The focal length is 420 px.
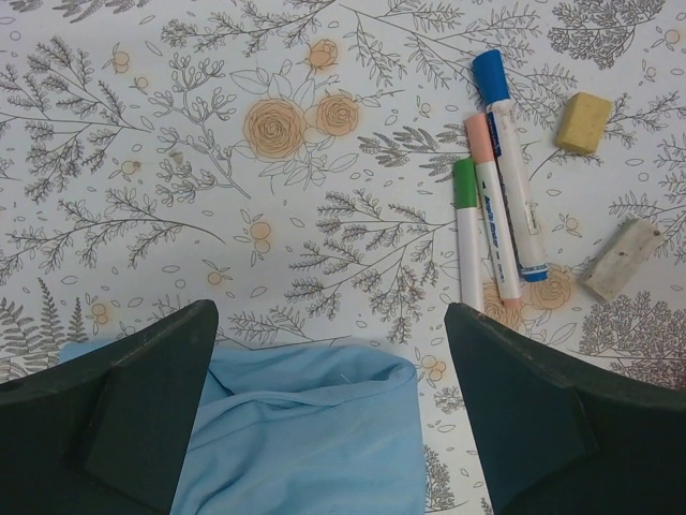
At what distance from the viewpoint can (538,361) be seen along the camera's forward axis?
92 millimetres

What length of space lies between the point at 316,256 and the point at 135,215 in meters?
0.120

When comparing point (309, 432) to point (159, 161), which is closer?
point (309, 432)

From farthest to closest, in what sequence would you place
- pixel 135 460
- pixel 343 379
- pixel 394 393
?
pixel 343 379, pixel 394 393, pixel 135 460

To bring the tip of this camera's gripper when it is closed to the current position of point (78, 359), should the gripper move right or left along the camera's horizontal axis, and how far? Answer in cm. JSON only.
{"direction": "left", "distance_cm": 5.5}

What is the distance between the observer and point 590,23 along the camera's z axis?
0.265 m

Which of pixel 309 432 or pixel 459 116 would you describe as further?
pixel 459 116

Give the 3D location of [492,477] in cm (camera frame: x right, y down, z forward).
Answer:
(4.1, 5.6, 10.8)

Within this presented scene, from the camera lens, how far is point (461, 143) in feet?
0.876

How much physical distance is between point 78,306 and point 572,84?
34.9 centimetres

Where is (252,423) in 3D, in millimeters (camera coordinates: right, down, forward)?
(-48, 94, 244)

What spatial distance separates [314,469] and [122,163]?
22.6 centimetres

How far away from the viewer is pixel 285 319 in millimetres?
270

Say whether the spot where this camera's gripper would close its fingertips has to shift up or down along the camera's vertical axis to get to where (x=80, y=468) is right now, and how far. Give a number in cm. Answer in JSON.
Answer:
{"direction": "down", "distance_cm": 1.8}

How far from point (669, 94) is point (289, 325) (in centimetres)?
28.4

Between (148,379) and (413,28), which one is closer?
(148,379)

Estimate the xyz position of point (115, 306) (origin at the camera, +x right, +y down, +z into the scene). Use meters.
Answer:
(-0.142, 0.029, 0.270)

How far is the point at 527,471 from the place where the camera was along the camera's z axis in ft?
0.291

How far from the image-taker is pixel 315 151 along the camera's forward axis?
26.7cm

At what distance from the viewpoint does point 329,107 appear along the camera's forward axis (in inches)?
10.50

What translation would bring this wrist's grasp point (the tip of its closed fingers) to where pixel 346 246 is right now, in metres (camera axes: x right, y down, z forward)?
(0.009, -0.028, 0.120)

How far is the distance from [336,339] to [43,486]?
0.211 meters

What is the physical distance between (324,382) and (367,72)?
19.5 centimetres

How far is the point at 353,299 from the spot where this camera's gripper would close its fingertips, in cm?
12.1

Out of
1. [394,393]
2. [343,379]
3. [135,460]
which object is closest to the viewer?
[135,460]

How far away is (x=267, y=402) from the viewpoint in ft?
0.802

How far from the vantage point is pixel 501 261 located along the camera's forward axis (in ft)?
0.854
